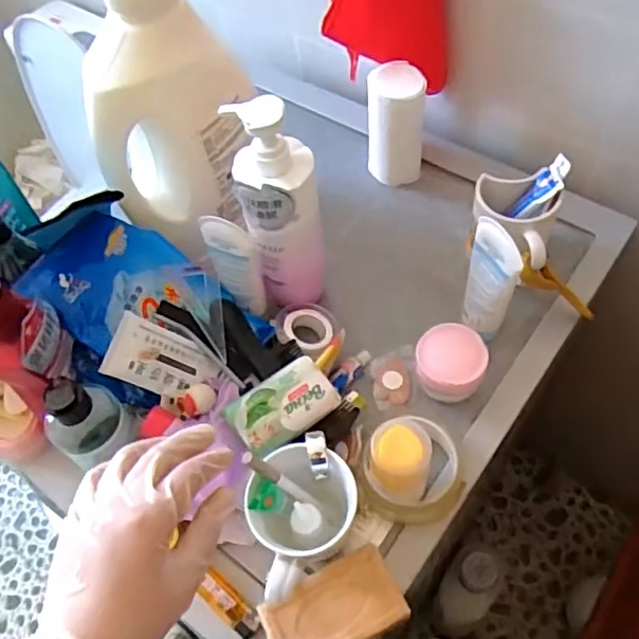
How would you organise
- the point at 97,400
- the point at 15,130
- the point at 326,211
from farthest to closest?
the point at 15,130, the point at 326,211, the point at 97,400

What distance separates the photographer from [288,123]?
31.38 inches

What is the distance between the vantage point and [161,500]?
31.8 cm

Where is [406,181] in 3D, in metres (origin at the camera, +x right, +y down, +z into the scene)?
(0.105, -0.166, 0.728)

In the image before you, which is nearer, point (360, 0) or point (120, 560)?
point (120, 560)

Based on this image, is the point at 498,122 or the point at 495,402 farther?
the point at 498,122

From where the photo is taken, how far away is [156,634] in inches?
12.23

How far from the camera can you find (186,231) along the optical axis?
0.619m

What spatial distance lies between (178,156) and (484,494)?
943mm

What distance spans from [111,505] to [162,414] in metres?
0.206

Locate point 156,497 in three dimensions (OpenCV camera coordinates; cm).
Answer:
(-8.7, 9.5, 32.0)

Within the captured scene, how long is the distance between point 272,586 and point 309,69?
0.719 meters

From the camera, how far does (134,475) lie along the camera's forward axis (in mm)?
333

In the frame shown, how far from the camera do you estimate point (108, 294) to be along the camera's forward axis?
1.810ft

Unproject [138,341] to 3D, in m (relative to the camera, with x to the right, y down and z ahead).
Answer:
(-0.150, 0.018, 0.501)

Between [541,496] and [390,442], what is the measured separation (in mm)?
969

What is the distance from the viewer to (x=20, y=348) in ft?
1.542

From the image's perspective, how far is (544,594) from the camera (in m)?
1.200

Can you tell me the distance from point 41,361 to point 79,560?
8.99 inches

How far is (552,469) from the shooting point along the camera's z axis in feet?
4.305

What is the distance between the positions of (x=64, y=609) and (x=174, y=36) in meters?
0.444

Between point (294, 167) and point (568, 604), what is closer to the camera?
point (294, 167)

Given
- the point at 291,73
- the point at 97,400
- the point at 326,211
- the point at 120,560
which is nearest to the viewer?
the point at 120,560
